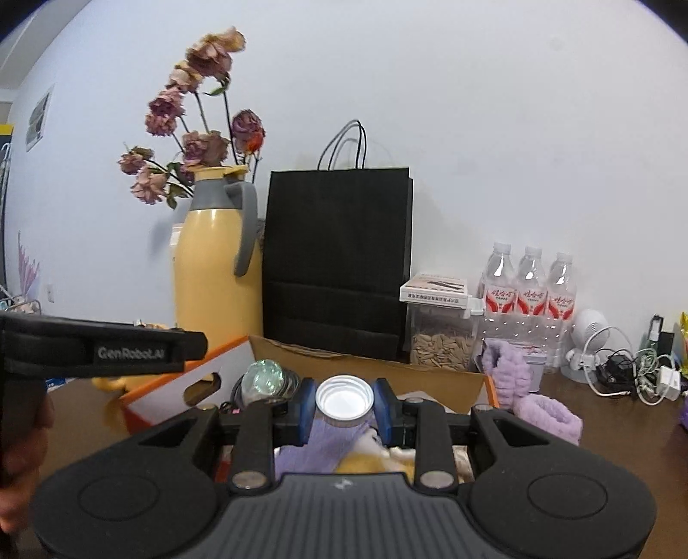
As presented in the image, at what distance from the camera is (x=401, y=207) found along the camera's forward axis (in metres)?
0.455

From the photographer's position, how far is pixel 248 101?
0.598m

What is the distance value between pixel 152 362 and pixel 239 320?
331 millimetres

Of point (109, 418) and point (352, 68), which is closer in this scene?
point (109, 418)

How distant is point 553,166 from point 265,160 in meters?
0.584

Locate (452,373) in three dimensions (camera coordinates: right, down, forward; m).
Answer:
(0.126, 0.074, 0.356)

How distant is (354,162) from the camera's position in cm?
57.4

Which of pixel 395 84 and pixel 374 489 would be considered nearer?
pixel 374 489

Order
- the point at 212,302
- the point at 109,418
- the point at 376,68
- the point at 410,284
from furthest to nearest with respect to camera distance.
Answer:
the point at 376,68 → the point at 410,284 → the point at 212,302 → the point at 109,418

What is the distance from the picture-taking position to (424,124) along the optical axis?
0.516 metres

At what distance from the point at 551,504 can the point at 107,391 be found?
47.8cm

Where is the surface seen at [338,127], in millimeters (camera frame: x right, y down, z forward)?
(-12, -364, 564)

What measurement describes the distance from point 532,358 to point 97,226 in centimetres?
128.1

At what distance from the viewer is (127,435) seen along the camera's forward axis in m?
0.284

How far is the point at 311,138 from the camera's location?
0.583m

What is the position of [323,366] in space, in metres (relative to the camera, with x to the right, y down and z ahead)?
(-0.028, 0.073, 0.410)

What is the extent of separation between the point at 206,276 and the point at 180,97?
31.7 cm

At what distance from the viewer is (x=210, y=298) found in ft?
1.350

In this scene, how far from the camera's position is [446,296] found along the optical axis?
0.427m

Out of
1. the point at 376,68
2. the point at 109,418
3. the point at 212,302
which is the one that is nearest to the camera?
the point at 109,418

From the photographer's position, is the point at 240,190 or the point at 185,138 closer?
the point at 240,190

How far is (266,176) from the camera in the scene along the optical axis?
2.059 feet

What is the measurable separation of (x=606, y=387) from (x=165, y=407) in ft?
2.261
